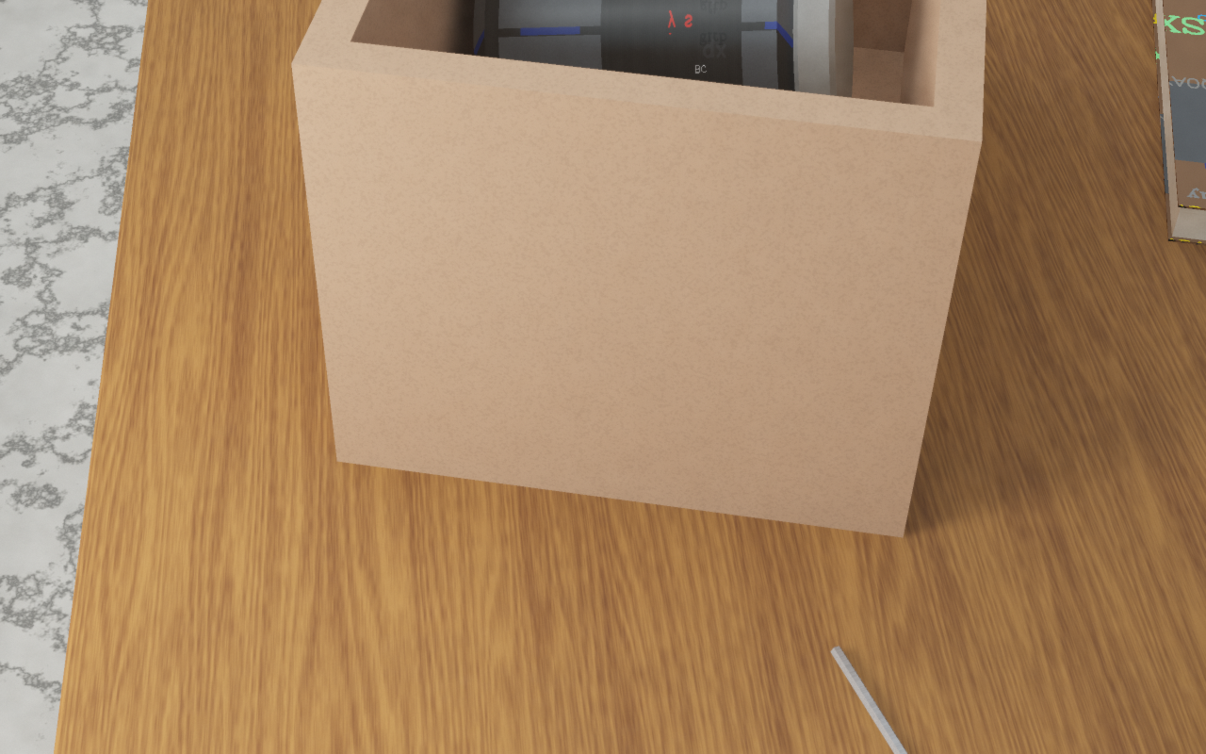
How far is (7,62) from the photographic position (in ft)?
6.19

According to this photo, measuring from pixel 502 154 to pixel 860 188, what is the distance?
0.348 ft

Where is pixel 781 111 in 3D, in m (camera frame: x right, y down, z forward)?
(0.051, -0.076, 0.542)

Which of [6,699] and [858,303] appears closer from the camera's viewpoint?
[858,303]

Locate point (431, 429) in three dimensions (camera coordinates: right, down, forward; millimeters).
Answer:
(-59, 18, 653)

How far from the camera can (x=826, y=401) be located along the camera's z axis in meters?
0.61

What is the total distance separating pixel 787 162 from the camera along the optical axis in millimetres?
549

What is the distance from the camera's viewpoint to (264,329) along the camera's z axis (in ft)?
2.36

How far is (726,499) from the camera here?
0.65m

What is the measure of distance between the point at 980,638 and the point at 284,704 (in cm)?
22.6

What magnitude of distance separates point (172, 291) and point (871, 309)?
0.29 m

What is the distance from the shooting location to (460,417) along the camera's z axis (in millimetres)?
647

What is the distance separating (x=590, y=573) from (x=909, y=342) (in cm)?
13.5

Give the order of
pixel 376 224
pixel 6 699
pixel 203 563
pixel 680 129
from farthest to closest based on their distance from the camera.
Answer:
pixel 6 699
pixel 203 563
pixel 376 224
pixel 680 129

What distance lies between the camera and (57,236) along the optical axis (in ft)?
5.58

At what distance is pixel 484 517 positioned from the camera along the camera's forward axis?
2.150 feet

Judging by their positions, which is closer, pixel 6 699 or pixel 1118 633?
pixel 1118 633

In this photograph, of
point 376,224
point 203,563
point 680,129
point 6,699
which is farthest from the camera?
point 6,699

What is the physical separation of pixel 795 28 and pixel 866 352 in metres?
0.14

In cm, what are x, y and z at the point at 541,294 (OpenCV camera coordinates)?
(-2.0, -2.6, 60.1)

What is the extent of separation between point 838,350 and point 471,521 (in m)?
0.14

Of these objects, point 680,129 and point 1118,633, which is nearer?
point 680,129

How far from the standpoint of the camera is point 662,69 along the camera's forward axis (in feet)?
2.24
